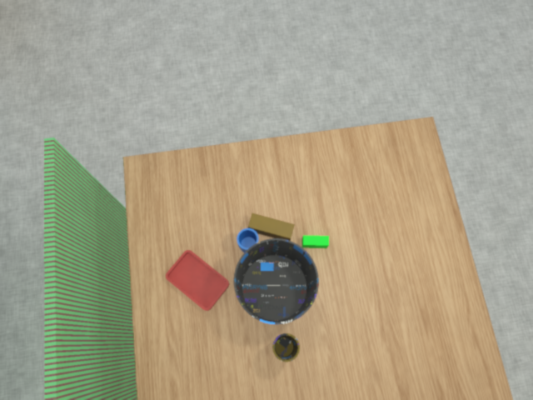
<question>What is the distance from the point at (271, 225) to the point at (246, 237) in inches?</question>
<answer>2.6 in</answer>
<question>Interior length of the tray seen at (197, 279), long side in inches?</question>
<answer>4.3 in</answer>
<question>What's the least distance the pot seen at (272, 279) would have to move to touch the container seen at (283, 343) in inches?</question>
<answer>0.7 in</answer>
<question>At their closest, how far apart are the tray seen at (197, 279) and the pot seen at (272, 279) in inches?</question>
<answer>0.9 in</answer>
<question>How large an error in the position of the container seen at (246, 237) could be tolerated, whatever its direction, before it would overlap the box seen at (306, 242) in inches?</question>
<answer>3.7 in</answer>
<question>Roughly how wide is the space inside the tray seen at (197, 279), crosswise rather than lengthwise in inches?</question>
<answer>2.7 in</answer>
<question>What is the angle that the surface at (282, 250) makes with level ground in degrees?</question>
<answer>85°</answer>
